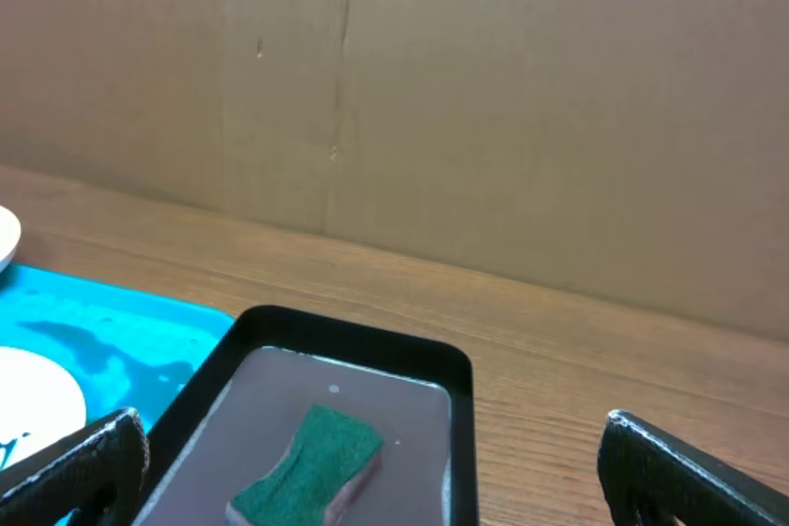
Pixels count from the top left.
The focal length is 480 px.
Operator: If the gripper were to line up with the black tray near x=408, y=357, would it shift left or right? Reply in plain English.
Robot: The answer is right.
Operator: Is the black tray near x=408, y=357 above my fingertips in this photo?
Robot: Yes.
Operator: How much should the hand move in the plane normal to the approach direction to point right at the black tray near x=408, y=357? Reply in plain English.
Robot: Move the gripper 1.2 inches right and 6.4 inches down.
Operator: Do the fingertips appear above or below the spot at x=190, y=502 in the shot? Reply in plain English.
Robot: The fingertips appear above the spot at x=190, y=502 in the shot.
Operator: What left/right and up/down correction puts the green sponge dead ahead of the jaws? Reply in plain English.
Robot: Shift it 1.5 inches left and 5.9 inches down.
